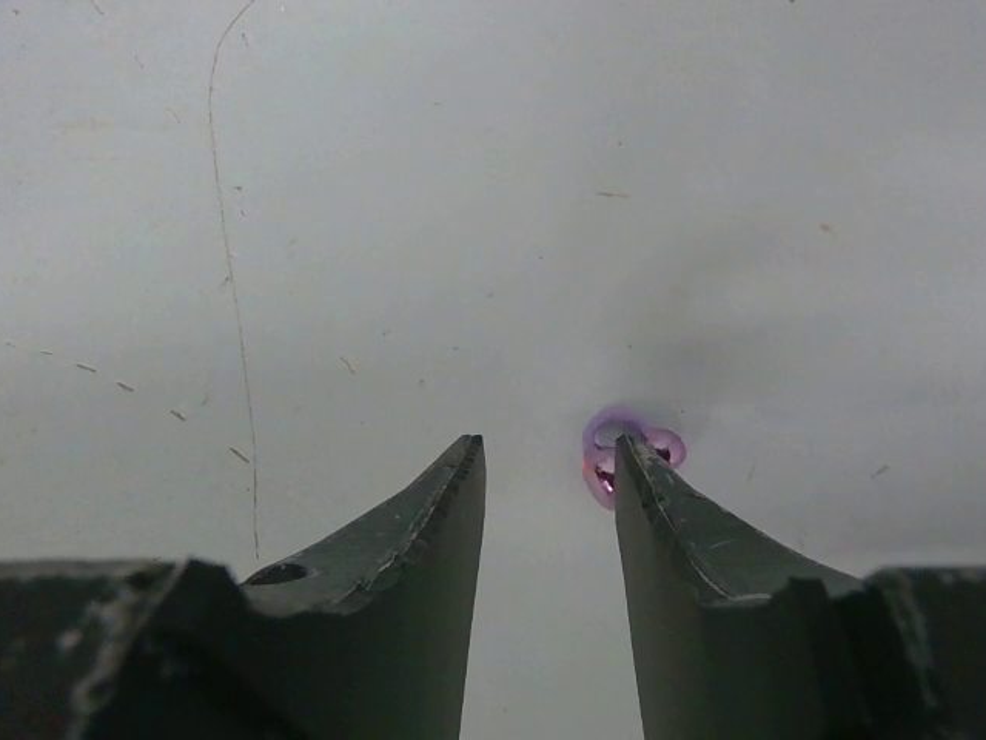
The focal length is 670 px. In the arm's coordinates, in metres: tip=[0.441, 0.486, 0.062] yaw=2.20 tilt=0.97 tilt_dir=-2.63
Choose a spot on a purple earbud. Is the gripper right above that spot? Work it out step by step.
Purple earbud: at (615, 417)
Spot straight below the gripper: (528, 443)
Gap right in the image ≈ 0.025 m
Gap up in the image ≈ 0.007 m
Image right, in the arm's axes = (cos(yaw), sin(yaw)) = (cos(2.20), sin(2.20)) = (-0.589, 0.808)
Image up, in the arm's axes = (-sin(yaw), cos(yaw)) = (-0.808, -0.589)
Move = gap right × image right + gap up × image up = 0.025 × (-0.589, 0.808) + 0.007 × (-0.808, -0.589) = (-0.020, 0.016) m
Goal = tip + move = (0.441, 0.486) + (-0.020, 0.016) = (0.421, 0.502) m
Length of the move = √((-0.020)² + 0.016²) = 0.026 m
Lined up (within 0.02 m)? 0.026 ≥ 0.02, so no
